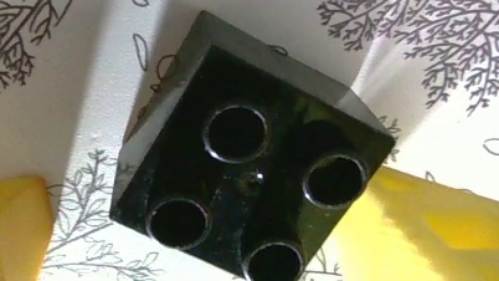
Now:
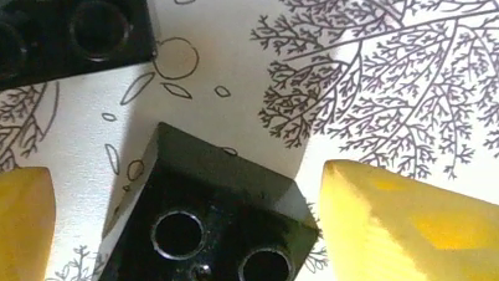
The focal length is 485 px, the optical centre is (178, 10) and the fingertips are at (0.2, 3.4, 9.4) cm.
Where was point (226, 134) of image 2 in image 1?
[277, 31]
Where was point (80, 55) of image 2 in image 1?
out of view
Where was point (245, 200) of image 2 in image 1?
[313, 99]
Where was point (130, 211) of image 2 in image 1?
[173, 106]
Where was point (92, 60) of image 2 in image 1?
out of view
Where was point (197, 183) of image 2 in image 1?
[259, 75]
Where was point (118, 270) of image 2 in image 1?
[154, 174]
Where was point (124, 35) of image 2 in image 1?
out of view
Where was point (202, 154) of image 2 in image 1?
[255, 48]
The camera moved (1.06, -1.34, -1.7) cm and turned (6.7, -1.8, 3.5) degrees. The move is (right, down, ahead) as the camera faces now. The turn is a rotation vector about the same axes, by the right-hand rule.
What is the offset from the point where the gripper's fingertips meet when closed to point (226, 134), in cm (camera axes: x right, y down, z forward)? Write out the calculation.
Match in image 1: (277, 31)
Lens distortion: small
With the camera's turn undone = (277, 31) rotated by (-6.7, 1.8, -3.5) degrees = (297, 82)
Parallax in x = 297 − 226 = 71 px
Pixels from centre = 297 − 178 = 119 px
Depth = (focal length × move right − pixels from centre × move ahead) / parallax = (485 × 1.06 − 119 × (-1.7)) / 71 = (514.1 − (-202.3)) / 71 = 716.4 / 71 = 10.1 cm
Right of the camera = (x − centre x) × depth / focal length = (226 − 178) × 10.1 / 485 = 1.0 cm
Down from the camera = (y − centre y) × depth / focal length = (134 − 10) × 10.1 / 485 = 2.6 cm
From the fingertips = (right, down, depth) − fingertips = (1.0, 2.6, 10.1) − (0.2, 3.4, 9.4) = (0.8, -0.8, 0.7) cm
Is that point where the fingertips would close? maybe
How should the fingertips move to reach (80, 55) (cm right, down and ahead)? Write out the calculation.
Match in image 1: out of view, so can't triangulate
Depth ≈ 7.7 cm
Right of the camera = (x − centre x) × depth / focal length = (80 − 178) × 7.7 / 485 = -1.6 cm
Down from the camera = (y − centre y) × depth / focal length = (55 − 10) × 7.7 / 485 = 0.7 cm
From the fingertips = (right, down, depth) − fingertips = (-1.6, 0.7, 7.7) − (0.2, 3.4, 9.4) = (-1.8, -2.7, -1.7) cm
Is that point where the fingertips would close? no
